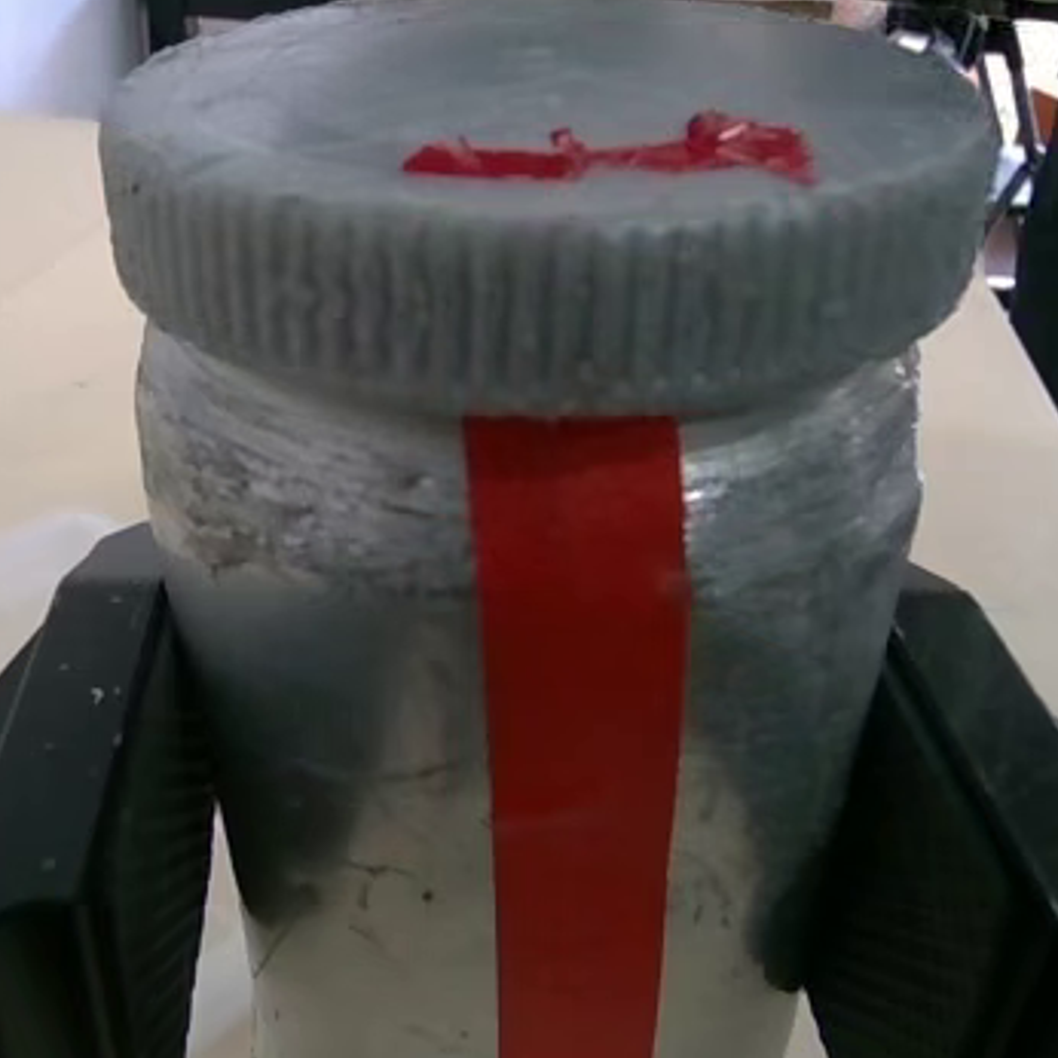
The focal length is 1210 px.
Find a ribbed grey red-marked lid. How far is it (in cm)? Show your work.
Position in the image: (279, 236)
Edges: (107, 192), (981, 215)
Size in the image = √((981 - 107)² + (215 - 192)²) = 874 px
True size ≈ 4.4 cm
Distance = focal length · true size / size in the image = 1210 · 4.4 / 874 = 6.1 cm
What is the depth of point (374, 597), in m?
0.06
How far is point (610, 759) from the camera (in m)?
0.06
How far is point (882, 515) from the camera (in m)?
0.06
